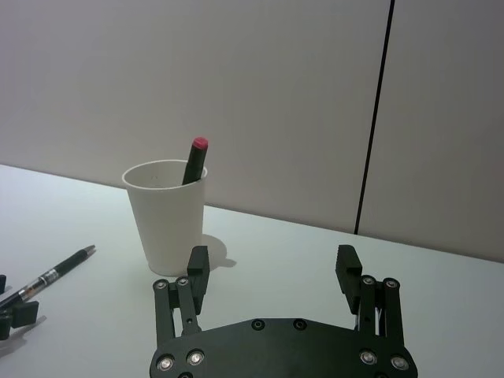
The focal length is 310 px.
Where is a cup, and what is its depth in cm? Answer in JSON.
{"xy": [167, 206], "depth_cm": 29.5}
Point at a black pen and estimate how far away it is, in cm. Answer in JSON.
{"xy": [34, 287], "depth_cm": 31.4}
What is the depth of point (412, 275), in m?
0.355
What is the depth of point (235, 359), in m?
0.103
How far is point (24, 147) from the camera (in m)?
0.637
